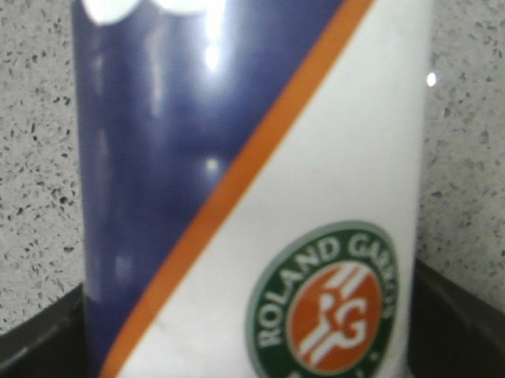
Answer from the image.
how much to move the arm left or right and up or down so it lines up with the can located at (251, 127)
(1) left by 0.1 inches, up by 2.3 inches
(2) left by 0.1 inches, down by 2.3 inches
1
